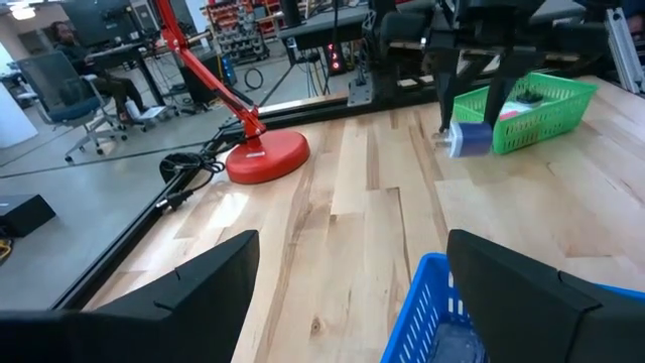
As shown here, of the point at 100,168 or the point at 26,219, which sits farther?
the point at 100,168

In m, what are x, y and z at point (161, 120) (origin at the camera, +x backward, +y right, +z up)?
(-4.392, -2.216, 0.865)

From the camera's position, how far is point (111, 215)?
8.122ft

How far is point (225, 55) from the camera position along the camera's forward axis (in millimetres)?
4880

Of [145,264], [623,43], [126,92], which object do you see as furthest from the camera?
[126,92]

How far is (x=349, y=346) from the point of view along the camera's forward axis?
25.7 cm

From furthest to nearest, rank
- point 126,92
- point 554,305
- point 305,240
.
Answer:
point 126,92 > point 305,240 > point 554,305

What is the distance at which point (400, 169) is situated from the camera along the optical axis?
45.8 centimetres

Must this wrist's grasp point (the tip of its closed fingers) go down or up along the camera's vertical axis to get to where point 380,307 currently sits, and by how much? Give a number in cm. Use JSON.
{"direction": "down", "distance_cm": 8.6}

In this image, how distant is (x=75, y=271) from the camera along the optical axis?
1966 millimetres

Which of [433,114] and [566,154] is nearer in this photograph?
[566,154]

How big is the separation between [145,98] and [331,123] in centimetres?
476.5

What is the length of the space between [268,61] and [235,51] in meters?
0.530

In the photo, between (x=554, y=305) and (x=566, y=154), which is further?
(x=566, y=154)

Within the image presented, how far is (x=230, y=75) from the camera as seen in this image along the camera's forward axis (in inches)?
179.93

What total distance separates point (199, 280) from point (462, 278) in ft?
0.241

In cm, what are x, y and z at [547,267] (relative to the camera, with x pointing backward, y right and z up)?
(-7.7, 5.3, -2.0)

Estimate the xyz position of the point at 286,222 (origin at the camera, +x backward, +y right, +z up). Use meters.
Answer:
(-0.414, -0.049, -0.048)

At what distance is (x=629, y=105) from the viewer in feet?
1.526

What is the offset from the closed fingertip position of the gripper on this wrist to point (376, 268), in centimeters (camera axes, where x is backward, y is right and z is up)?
(-20.8, 4.0, -6.3)

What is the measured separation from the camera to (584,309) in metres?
0.059

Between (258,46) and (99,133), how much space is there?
2615mm

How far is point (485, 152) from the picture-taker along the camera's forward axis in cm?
30.2

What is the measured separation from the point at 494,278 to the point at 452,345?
180 millimetres

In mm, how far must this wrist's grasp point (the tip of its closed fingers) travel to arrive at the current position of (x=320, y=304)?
208

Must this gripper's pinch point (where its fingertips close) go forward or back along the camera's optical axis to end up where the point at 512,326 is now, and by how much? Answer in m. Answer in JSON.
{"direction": "back", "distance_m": 0.034}

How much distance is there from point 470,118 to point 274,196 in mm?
295
